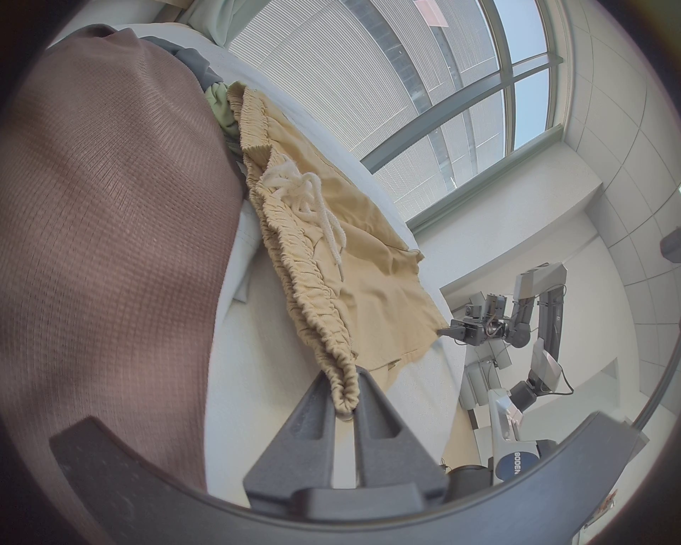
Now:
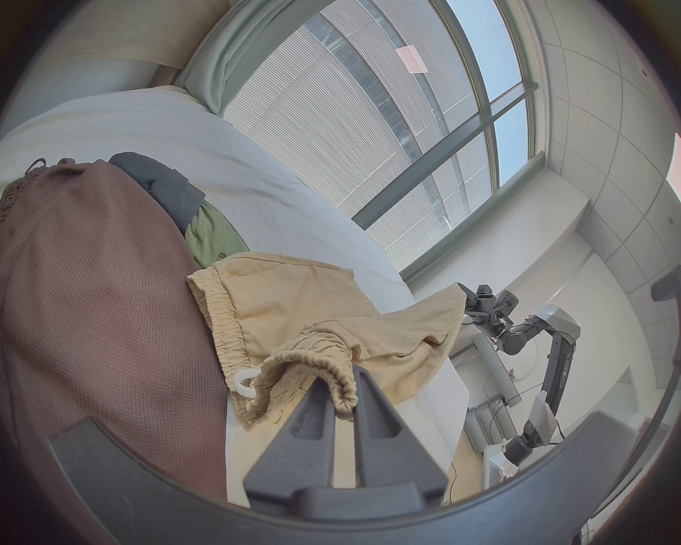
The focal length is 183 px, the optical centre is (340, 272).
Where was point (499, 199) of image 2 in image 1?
[512, 162]
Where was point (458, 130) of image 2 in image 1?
[473, 85]
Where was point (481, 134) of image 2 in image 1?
[500, 92]
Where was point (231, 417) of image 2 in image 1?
[237, 255]
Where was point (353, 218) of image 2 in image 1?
[361, 161]
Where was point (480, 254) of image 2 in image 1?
[487, 213]
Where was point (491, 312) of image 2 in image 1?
moved
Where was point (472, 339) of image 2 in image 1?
[469, 298]
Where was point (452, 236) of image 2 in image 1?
[460, 192]
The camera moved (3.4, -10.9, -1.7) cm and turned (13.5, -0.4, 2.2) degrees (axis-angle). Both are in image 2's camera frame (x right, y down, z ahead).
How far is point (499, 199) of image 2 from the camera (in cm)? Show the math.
In image 1: (512, 162)
Lens distortion: too large to triangulate
Depth ≈ 163.7 cm
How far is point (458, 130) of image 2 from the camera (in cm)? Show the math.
In image 1: (473, 85)
Lens distortion: too large to triangulate
Depth ≈ 115.2 cm
